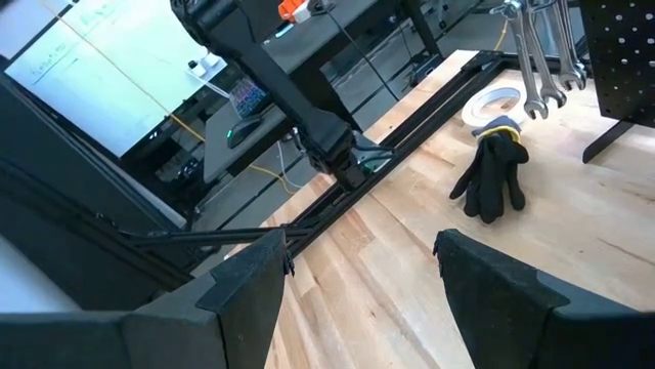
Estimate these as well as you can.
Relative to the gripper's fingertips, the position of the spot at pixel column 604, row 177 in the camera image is higher.
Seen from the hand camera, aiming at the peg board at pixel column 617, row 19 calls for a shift up.
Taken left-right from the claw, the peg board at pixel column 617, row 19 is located 274 mm to the right.
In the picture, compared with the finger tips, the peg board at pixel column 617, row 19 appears higher.
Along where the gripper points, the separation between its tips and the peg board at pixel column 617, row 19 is 273 mm.
